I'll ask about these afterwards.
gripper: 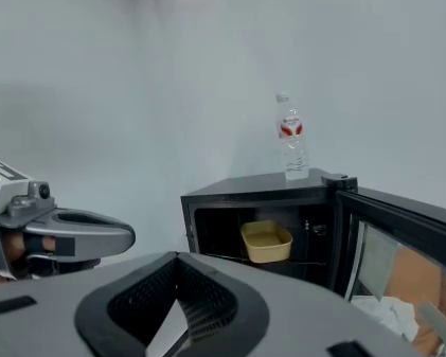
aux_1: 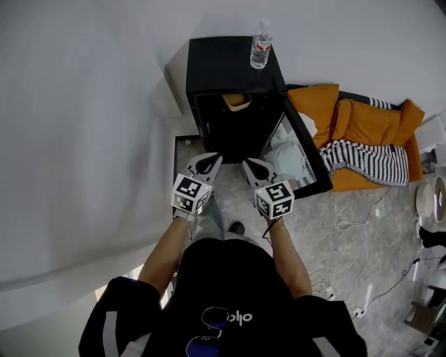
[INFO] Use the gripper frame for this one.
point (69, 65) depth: 36.5 cm.
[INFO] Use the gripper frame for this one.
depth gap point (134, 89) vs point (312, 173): 22.7 cm.
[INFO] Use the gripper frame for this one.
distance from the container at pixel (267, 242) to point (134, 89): 89.3 cm.
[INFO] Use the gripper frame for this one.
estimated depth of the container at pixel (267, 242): 45.0 cm.
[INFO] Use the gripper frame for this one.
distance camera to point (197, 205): 40.3 cm.
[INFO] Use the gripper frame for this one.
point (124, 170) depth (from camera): 59.4 cm.
